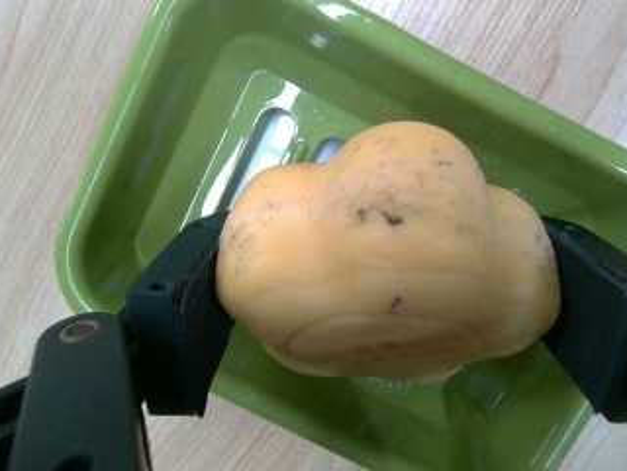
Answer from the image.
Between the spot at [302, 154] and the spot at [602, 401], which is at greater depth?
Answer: The spot at [302, 154]
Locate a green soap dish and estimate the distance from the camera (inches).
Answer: [165, 126], 4.2 inches
